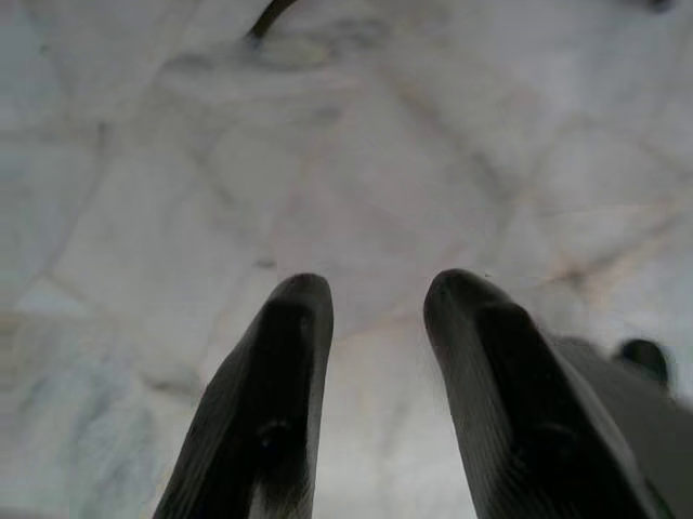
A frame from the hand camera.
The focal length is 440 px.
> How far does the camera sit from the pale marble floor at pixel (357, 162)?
Around 30.0 inches
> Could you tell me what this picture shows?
Two dark, ridged gripper fingers point out over a pale, veined stone-like surface, with a thin dark curved object partly visible at the top edge.
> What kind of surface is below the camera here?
A pale, marble-like surface
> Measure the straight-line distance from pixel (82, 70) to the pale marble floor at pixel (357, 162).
Around 22.3 inches
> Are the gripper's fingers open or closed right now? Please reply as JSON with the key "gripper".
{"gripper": "open"}
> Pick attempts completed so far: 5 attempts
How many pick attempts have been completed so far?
5 attempts
